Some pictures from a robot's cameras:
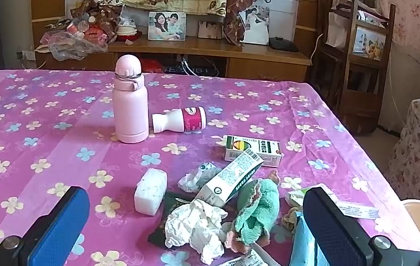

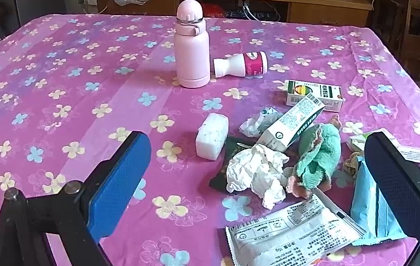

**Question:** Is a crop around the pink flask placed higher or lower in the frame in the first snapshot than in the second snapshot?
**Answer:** Lower.

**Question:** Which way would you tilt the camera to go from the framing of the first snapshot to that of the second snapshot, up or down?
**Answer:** Down.

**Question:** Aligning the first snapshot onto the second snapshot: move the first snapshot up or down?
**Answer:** Up.

